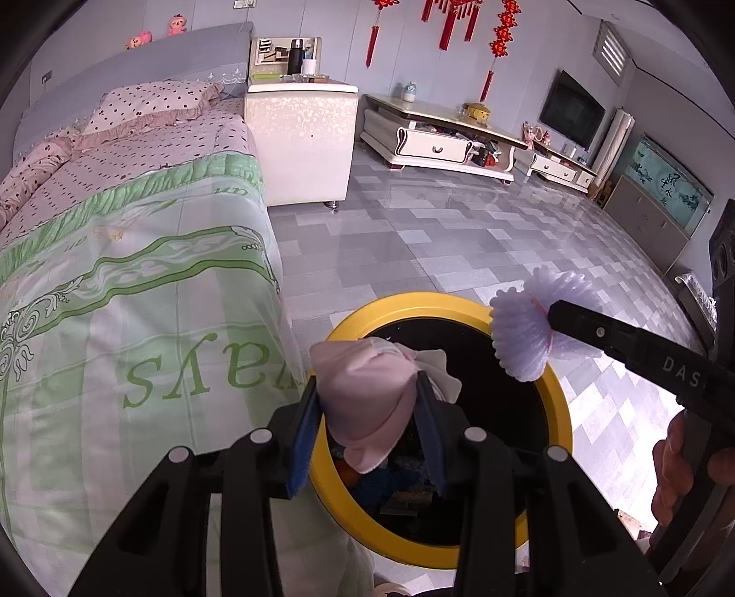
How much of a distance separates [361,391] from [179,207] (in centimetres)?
47.2

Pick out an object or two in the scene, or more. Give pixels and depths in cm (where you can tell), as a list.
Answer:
- pink knotted bag (362, 394): 10.0 cm
- TV cabinet (440, 137): 164.2 cm
- net (528, 331)
- white nightstand (302, 142): 97.0 cm
- yellow-rimmed black trash bin (562, 413): 23.6 cm

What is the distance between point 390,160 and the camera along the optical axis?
1703 millimetres

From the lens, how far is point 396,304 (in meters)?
0.288

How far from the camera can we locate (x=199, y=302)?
267 millimetres

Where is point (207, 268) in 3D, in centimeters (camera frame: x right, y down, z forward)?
(-19.1, -5.3, 29.6)

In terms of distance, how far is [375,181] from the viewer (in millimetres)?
1597

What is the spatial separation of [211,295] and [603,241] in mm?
3240

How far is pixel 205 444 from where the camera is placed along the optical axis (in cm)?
18.4

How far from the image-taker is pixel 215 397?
21.2 cm

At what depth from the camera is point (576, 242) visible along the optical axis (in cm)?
177.8

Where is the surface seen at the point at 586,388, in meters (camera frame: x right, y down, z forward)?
(0.896, 0.308, 0.870)

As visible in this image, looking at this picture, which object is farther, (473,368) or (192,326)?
(473,368)

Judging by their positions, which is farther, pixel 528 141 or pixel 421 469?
pixel 528 141

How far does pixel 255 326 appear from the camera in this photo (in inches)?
10.88

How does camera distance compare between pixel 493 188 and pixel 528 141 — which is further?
pixel 528 141

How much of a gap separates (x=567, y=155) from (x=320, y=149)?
3.743 meters

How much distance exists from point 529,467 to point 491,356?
26.7cm
